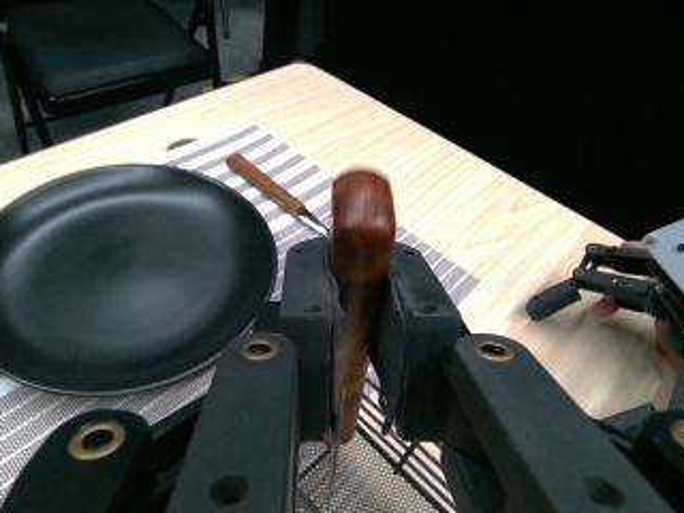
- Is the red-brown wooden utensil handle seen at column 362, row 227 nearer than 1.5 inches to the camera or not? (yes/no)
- no
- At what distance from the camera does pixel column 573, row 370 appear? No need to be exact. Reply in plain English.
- Pixel column 573, row 370 lies at roughly 14 inches from the camera.
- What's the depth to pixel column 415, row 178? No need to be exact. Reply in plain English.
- The range from the camera to pixel column 415, row 178 is 19 inches.
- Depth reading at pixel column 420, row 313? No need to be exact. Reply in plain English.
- Relative to the camera, pixel column 420, row 313 sits at a depth of 3 inches.
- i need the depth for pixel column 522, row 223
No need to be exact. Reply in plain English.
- In camera coordinates, pixel column 522, row 223 has a depth of 18 inches.
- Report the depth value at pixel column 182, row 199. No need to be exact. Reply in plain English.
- From the look of it, pixel column 182, row 199 is 15 inches from the camera.
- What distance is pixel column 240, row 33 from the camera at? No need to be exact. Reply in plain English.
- In camera coordinates, pixel column 240, row 33 has a depth of 85 inches.
